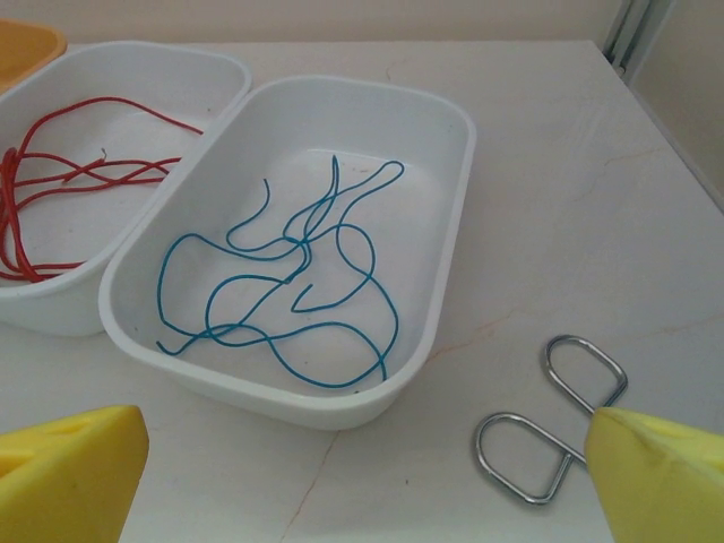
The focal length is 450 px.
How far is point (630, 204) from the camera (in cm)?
34.2
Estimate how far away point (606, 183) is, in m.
0.356
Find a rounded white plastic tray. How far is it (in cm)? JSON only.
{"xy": [283, 135], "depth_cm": 34.8}
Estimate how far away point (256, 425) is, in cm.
23.5
